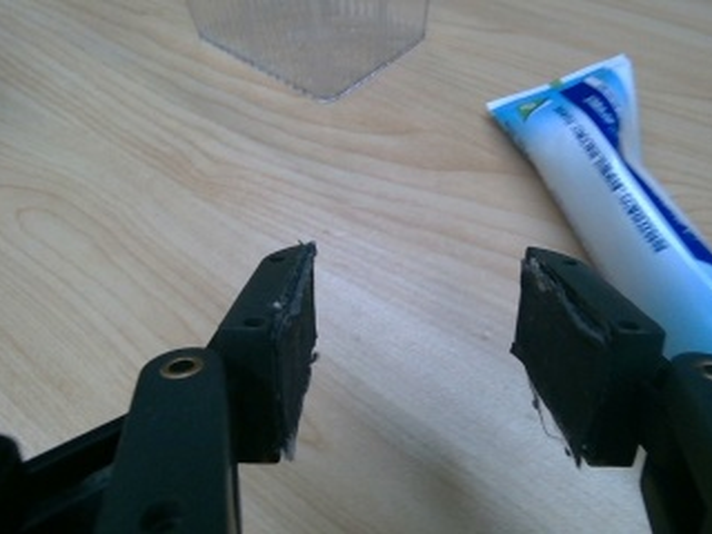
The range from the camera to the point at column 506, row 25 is 26.0 cm.
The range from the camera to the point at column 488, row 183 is 19.1 cm.
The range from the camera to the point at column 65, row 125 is 22.4 cm.
